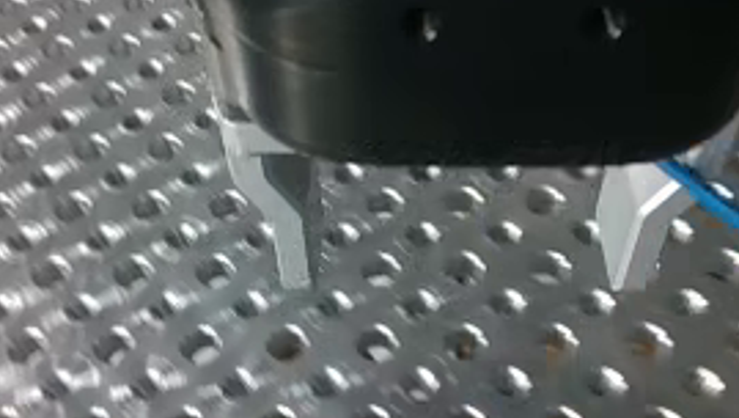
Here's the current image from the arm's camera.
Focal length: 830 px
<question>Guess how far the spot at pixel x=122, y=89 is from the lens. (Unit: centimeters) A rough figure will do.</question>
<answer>Looks like 24cm.</answer>
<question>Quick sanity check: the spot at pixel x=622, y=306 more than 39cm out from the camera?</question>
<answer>no</answer>
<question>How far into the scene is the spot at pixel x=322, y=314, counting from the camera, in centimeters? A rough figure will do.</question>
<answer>Looks like 20cm.</answer>
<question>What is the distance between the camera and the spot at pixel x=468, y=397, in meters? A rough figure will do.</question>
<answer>It's 0.18m away.</answer>
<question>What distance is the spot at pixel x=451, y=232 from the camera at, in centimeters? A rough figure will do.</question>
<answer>Estimated at 20cm.</answer>
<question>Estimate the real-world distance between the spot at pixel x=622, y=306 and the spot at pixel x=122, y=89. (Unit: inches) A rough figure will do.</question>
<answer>Somewhere around 6in.</answer>
